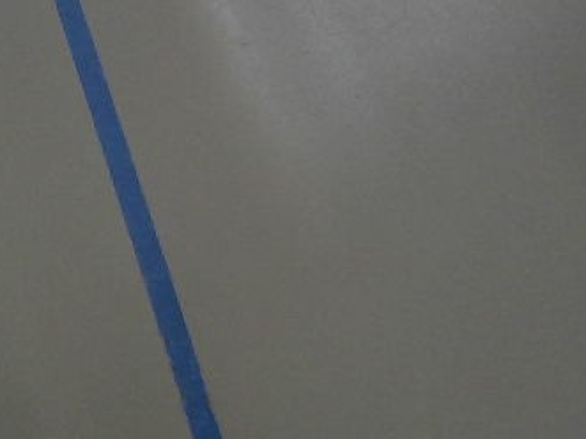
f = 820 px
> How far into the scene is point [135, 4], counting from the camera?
Approximately 0.338 metres.
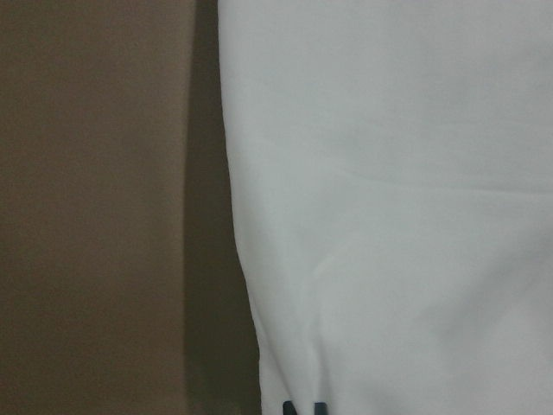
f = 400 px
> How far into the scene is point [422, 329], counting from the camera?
Approximately 0.189 metres.
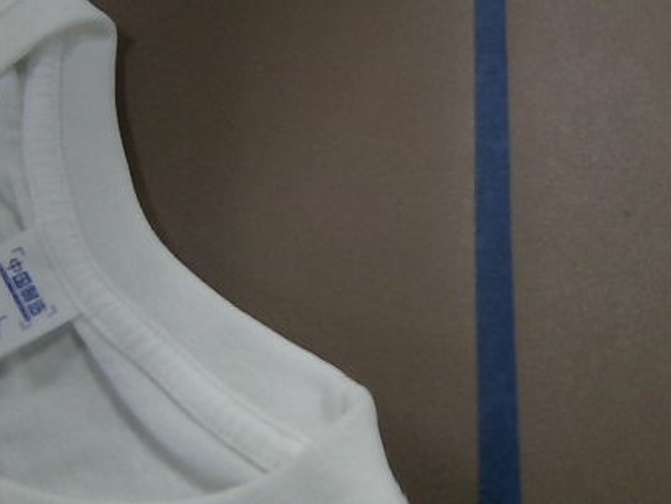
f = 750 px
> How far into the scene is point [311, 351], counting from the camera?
Approximately 0.199 metres.
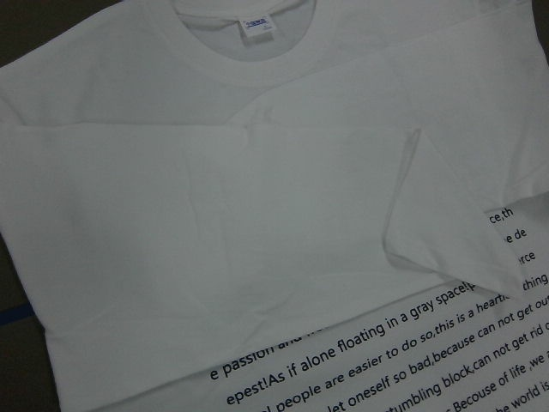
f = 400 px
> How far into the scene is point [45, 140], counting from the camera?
Approximately 0.323 metres.
